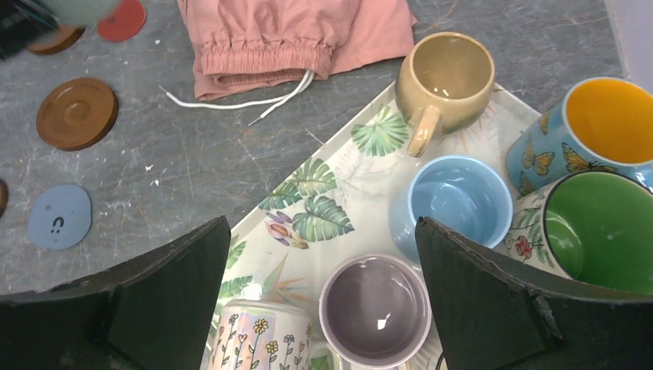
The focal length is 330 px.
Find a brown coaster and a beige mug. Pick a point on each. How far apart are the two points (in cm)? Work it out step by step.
Brown coaster: at (78, 111), depth ≈ 45.6 cm
Beige mug: at (445, 80), depth ≈ 39.6 cm
Offset across the image ≈ 48.5 cm
Depth offset = 45.6 - 39.6 = 6.0 cm
Distance = √(offset across the image² + depth offset²) = √(48.5² + 6.0²) = 48.9 cm
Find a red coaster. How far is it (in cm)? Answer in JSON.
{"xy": [121, 25], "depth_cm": 50.7}
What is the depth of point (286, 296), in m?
0.360
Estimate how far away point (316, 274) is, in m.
0.364
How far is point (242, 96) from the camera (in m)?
0.448
